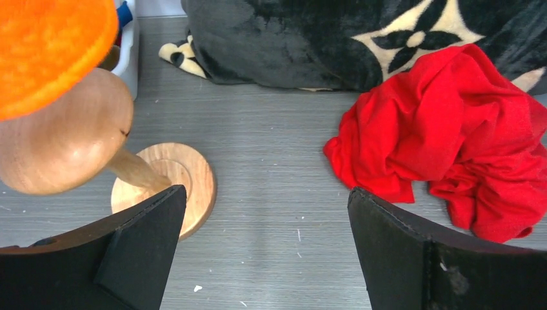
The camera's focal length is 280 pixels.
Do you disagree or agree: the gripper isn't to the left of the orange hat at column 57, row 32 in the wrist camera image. Agree.
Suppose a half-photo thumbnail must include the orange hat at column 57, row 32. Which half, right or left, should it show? Left.
